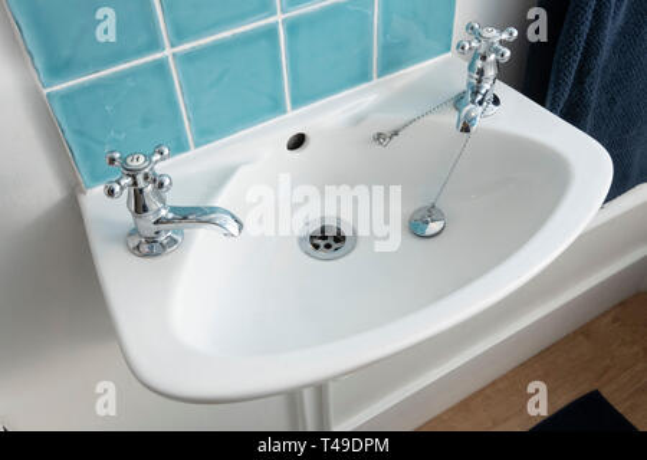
1. How much distance separates the camera from the blue wall tile at x=120, y=117?
33.4 inches
2. What is the Euclidean distance between the blue wall tile at x=120, y=117 and the white ceramic sink at x=364, y=289?
11.4 inches
3. What's the span of the white ceramic sink at x=364, y=289 along its longest direction?
19.8 inches
4. Roughly how long would you say the blue wall tile at x=120, y=117 is?
4.3 inches
